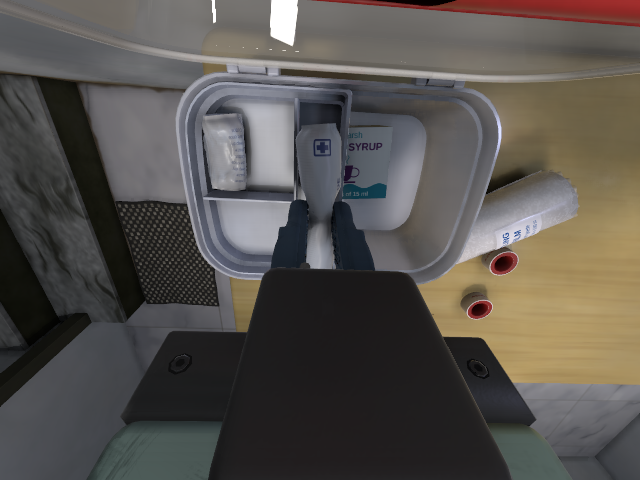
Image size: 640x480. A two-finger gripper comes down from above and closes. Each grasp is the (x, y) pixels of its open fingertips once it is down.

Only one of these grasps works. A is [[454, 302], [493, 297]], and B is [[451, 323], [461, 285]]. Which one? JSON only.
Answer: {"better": "A", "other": "slips"}

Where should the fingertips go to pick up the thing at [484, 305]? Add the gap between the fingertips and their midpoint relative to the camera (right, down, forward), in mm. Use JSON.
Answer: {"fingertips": [[456, 313], [493, 291]], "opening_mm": 55, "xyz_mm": [206, 84, 333]}

